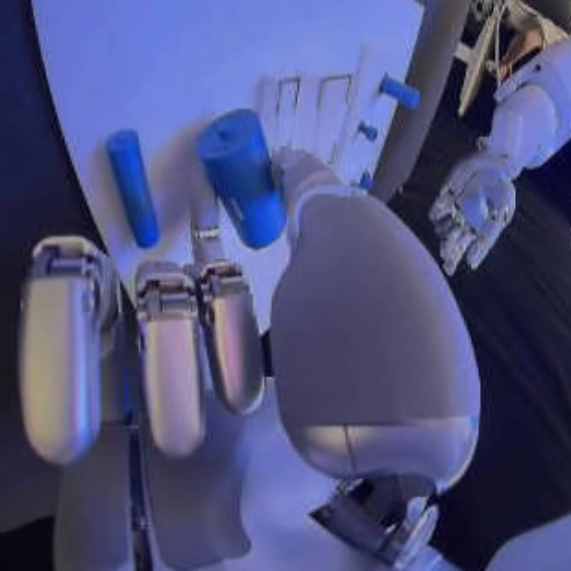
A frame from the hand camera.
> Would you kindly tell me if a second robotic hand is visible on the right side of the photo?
Yes, it is.
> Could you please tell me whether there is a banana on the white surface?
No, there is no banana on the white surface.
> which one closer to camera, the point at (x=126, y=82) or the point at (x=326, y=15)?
the point at (x=126, y=82)
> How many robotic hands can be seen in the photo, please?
Two robotic hands.
